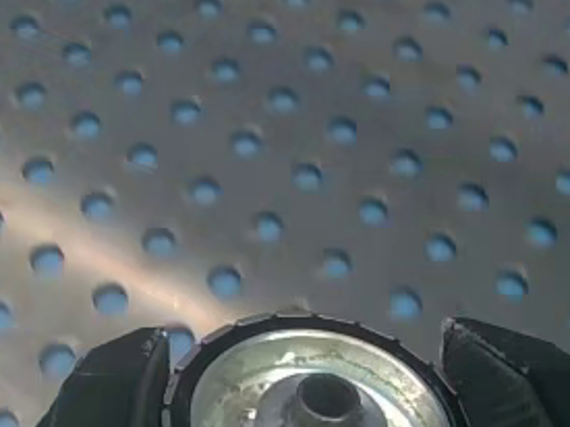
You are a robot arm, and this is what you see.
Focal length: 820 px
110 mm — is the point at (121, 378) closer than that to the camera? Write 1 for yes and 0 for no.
1
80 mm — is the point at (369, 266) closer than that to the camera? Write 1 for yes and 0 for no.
0
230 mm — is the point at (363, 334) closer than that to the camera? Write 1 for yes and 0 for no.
1
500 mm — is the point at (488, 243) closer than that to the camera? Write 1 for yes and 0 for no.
1
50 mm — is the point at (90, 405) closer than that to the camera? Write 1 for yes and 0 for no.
0
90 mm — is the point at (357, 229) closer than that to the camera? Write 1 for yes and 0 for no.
0
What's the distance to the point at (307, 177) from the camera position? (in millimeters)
197 mm
